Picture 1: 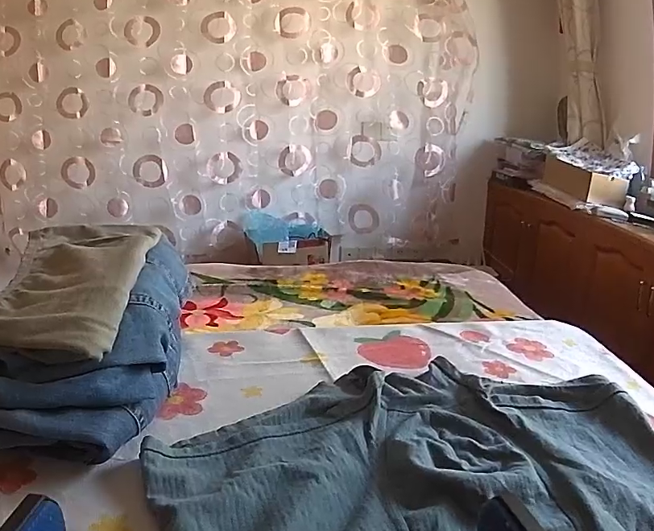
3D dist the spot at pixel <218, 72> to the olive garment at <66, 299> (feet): 6
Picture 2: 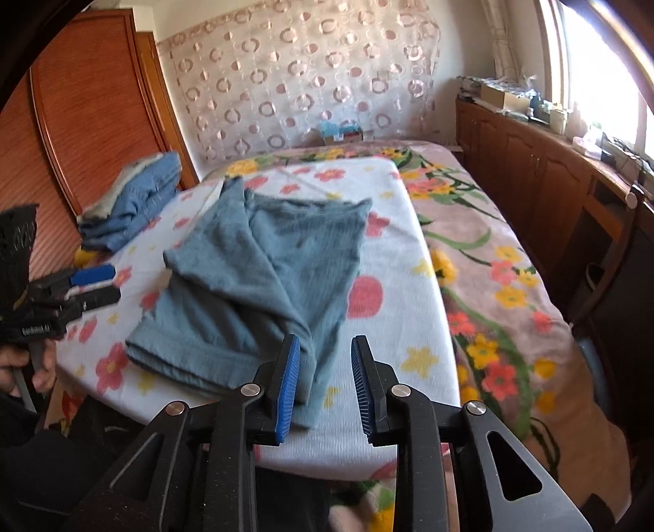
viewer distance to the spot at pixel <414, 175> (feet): 3
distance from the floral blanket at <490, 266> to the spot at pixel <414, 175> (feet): 2
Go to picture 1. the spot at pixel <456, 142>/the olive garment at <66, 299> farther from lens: spot at pixel <456, 142>
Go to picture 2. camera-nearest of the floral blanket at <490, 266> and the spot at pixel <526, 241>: floral blanket at <490, 266>
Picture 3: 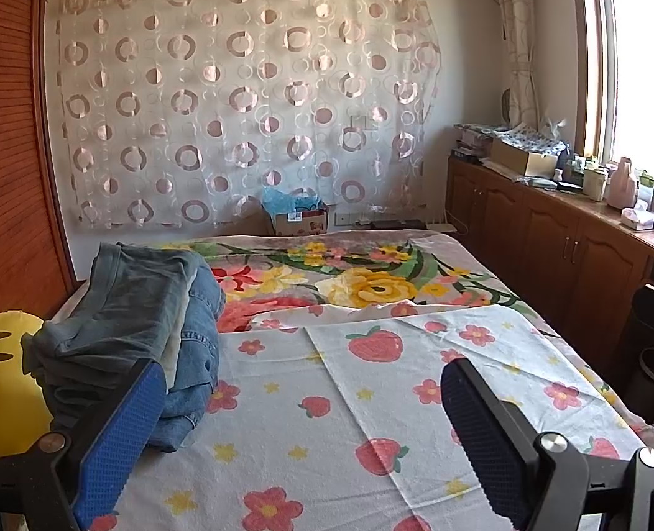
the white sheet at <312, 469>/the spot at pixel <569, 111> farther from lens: spot at pixel <569, 111>
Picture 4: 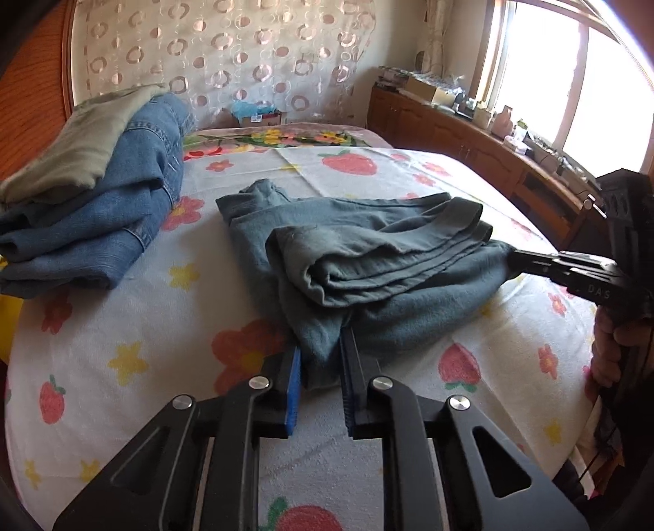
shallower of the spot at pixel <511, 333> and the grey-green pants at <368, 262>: grey-green pants at <368, 262>
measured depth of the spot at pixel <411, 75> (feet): 5
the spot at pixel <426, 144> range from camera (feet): 5
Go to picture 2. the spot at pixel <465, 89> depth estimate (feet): 4
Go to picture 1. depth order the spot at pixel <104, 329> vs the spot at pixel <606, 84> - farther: spot at pixel <606, 84>
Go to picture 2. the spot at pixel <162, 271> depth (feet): 1
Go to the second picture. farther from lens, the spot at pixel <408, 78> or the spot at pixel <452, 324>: spot at pixel <408, 78>
